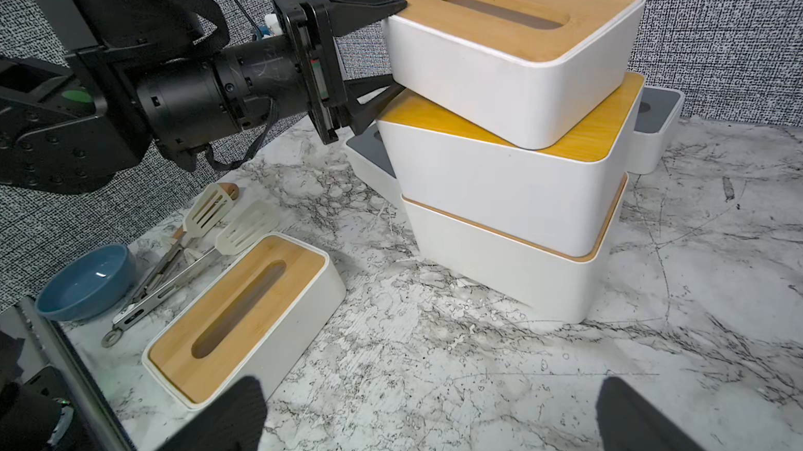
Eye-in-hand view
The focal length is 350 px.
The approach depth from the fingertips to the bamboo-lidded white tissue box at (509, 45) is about 0.179m.
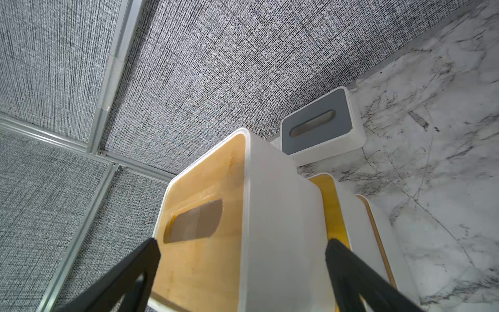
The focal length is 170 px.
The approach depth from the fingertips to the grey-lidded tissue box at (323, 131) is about 0.302m.
